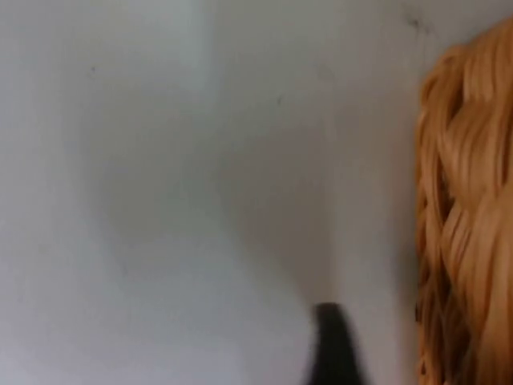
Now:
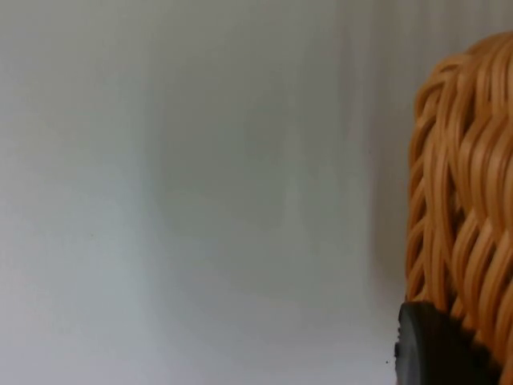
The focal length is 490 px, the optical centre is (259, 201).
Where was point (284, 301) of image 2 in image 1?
out of view
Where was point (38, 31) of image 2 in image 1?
out of view
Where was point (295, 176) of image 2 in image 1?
out of view
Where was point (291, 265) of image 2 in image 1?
out of view
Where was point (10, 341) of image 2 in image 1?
out of view
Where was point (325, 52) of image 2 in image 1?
out of view
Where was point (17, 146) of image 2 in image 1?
out of view
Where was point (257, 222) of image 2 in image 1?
out of view
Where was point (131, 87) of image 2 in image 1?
out of view
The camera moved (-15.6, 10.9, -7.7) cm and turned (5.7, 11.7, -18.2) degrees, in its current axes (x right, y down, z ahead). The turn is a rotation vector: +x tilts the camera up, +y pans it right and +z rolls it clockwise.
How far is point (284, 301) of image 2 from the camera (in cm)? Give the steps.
In image 1: out of view, so can't triangulate
Depth ≈ 20.1 cm
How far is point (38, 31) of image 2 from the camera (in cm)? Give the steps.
In image 1: out of view, so can't triangulate
Depth ≈ 13.9 cm
